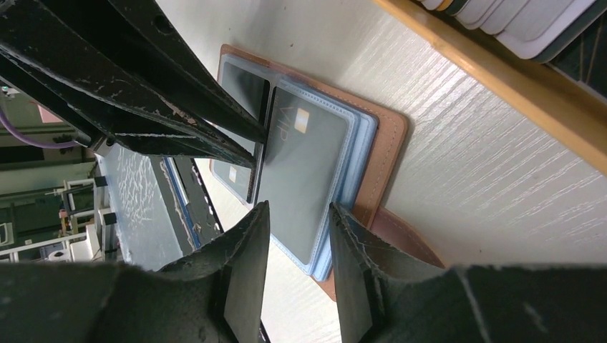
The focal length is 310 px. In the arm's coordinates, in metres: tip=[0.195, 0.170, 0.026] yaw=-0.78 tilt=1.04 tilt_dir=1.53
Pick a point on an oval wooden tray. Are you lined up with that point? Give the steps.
Oval wooden tray: pixel (501, 78)
Spot straight below the gripper: (316, 202)
Gap right in the image ≈ 0.087 m
Gap up in the image ≈ 0.053 m
Image right, in the arm's axes = (cos(yaw), sin(yaw)) = (cos(-0.78), sin(-0.78)) = (0.711, -0.703)
Image up, in the arm's axes = (-sin(yaw), cos(yaw)) = (0.703, 0.711)
Move = gap right * image right + gap up * image up = 0.087 * (0.711, -0.703) + 0.053 * (0.703, 0.711) = (0.099, -0.023) m
New position = tip + move = (0.195, 0.170) + (0.099, -0.023) = (0.294, 0.147) m
Distance to move = sqrt(0.099^2 + (-0.023)^2) = 0.102 m
Lined up (within 0.02 m)? 0.102 >= 0.02, so no
